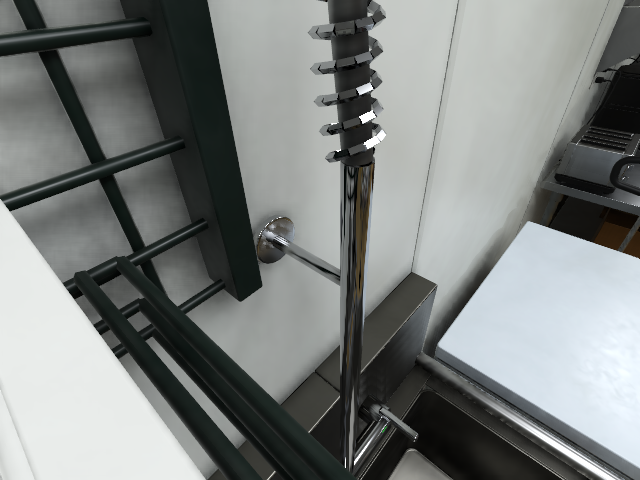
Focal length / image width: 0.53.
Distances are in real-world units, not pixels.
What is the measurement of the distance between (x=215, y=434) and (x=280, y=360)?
0.339 metres

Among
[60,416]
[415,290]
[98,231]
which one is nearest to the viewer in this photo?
[60,416]

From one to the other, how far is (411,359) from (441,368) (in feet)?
0.229

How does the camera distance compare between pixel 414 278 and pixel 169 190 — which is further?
pixel 414 278

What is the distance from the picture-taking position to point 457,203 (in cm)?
75.3

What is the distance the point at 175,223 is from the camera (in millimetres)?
250

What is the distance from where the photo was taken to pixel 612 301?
3.269 ft

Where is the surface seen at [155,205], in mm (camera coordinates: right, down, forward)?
(-111, -23, 233)

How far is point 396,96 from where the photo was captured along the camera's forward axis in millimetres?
402

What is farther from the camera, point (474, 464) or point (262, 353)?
point (474, 464)

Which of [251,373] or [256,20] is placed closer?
[256,20]

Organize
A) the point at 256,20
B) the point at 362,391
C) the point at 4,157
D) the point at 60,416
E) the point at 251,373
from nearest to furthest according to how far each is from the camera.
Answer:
1. the point at 60,416
2. the point at 4,157
3. the point at 256,20
4. the point at 251,373
5. the point at 362,391

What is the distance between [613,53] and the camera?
57.14 inches

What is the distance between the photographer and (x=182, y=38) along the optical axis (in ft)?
0.531

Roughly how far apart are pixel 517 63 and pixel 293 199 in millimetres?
622

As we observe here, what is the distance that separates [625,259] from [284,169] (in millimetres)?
1326

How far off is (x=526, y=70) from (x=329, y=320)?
691 millimetres

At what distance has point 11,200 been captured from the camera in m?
0.151

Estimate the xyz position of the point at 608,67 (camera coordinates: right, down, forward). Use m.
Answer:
(1.238, -0.740, 1.482)

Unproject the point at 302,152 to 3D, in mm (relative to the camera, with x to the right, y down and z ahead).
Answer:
(-16, -81, 320)

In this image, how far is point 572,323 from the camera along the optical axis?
941 mm

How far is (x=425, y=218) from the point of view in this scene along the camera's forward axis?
0.632 metres

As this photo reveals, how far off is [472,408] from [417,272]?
0.990 feet
